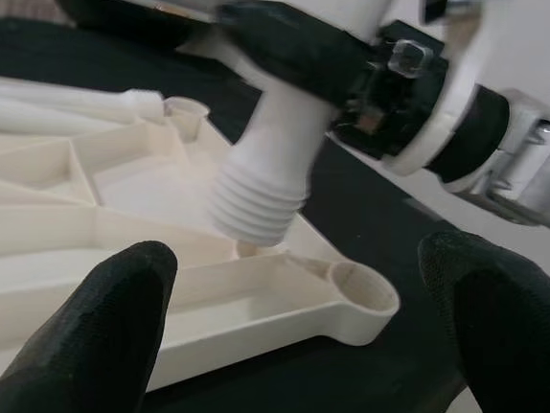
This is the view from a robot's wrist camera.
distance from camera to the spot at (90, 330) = 6 cm
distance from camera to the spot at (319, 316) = 24 cm
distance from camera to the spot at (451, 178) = 19 cm
